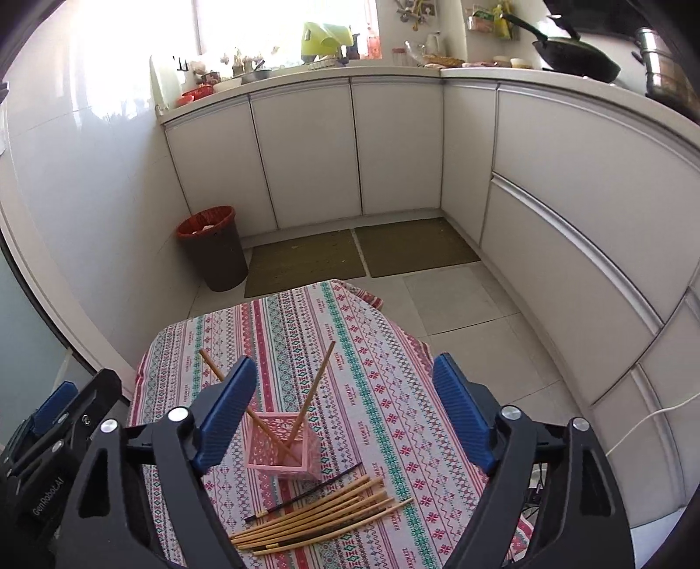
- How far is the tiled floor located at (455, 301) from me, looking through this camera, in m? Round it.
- Approx. 0.91 m
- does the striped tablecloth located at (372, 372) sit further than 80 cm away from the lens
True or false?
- False
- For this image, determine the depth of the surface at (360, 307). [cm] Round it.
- Approx. 57 cm
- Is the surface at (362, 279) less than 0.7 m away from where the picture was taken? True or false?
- False
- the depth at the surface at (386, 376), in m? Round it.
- Approx. 0.45 m
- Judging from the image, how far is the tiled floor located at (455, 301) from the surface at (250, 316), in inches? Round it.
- Approx. 27 in
